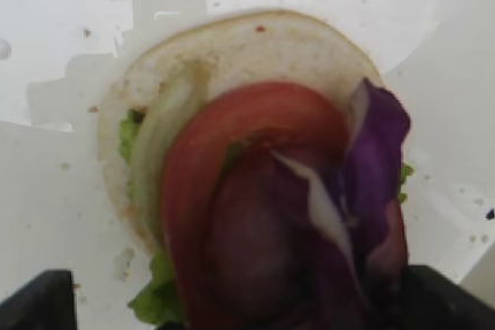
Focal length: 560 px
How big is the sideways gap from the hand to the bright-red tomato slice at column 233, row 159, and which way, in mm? 1 mm to the left, roughly.
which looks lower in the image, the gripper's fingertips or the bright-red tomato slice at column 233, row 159 The gripper's fingertips are lower in the image.
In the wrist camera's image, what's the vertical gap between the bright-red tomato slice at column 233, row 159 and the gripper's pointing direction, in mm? A correction of 21 mm up.
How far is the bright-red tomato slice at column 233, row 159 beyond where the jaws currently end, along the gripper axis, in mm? 36 mm along the approach axis.
